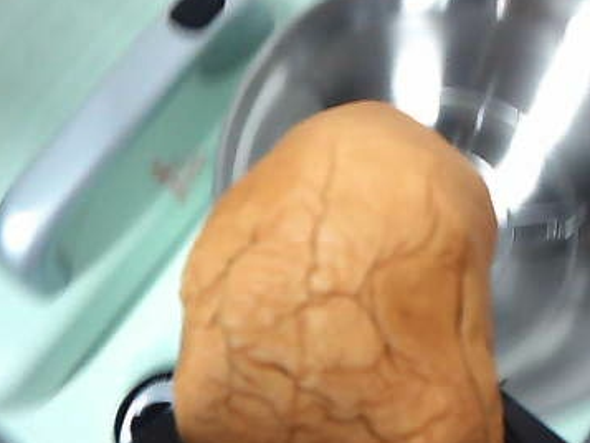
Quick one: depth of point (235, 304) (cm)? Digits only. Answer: 10
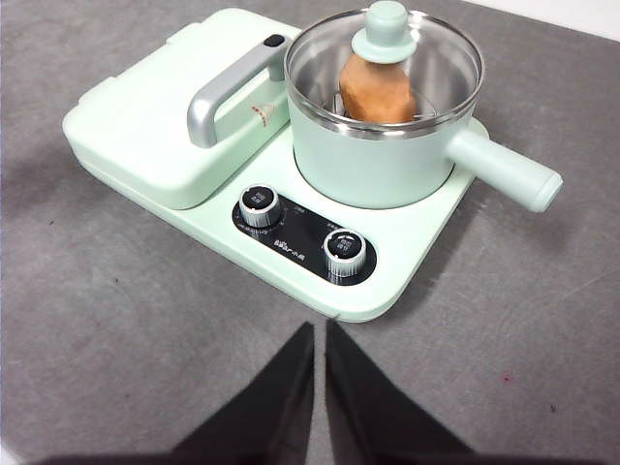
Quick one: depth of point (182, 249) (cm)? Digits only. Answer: 43
